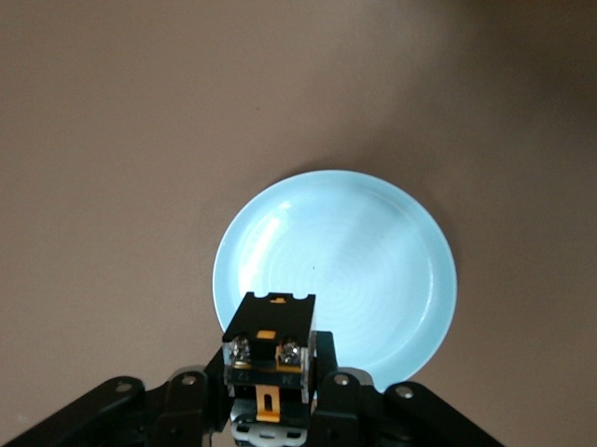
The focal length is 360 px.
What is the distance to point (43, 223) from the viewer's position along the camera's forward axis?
300 mm

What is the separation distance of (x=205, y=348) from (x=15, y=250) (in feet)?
0.601

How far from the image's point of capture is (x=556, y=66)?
0.819 ft

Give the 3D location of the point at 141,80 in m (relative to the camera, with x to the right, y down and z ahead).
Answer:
(-0.122, -0.112, 0.273)

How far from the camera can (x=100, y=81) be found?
0.275m

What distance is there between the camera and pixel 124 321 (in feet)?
1.021

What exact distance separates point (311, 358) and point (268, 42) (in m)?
0.227

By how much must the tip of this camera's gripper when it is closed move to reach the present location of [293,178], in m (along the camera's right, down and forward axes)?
(0.005, -0.097, 0.094)

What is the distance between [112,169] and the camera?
287mm

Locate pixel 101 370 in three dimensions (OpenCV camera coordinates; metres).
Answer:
(-0.180, 0.128, 0.322)

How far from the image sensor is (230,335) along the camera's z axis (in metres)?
0.123

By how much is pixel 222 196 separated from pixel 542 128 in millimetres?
242

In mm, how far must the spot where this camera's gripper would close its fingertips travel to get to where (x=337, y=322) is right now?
131

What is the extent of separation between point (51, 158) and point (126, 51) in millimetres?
106

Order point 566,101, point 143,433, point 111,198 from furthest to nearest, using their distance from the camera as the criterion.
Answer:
point 111,198
point 566,101
point 143,433

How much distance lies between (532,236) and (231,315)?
9.46 inches

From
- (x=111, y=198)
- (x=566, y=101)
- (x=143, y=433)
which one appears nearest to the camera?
(x=143, y=433)

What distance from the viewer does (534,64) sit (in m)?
0.251

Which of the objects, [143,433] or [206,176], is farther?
[206,176]

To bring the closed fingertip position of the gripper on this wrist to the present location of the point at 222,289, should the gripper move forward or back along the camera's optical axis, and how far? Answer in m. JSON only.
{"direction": "forward", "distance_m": 0.121}

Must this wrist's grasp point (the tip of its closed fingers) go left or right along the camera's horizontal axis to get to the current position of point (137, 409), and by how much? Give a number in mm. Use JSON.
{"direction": "left", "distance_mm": 38}

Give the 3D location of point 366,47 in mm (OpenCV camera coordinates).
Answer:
(46, -129, 257)

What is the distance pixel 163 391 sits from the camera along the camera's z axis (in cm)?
11.5

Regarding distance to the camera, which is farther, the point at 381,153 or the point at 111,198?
the point at 111,198

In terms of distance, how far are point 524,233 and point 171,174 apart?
276 millimetres

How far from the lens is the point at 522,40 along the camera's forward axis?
9.78 inches

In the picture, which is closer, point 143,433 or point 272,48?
point 143,433
